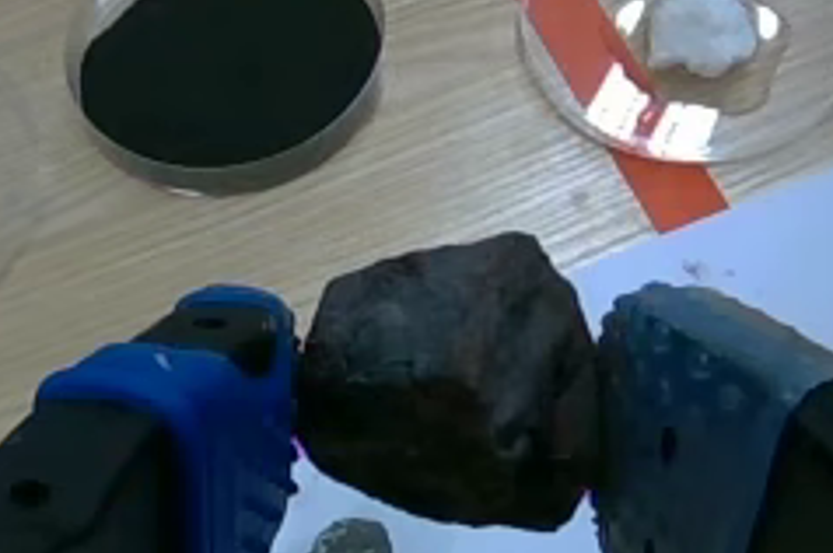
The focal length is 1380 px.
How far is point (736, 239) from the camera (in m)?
0.34
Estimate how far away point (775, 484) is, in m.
0.11
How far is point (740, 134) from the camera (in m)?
0.36
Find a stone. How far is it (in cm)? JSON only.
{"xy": [446, 376], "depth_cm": 12.9}
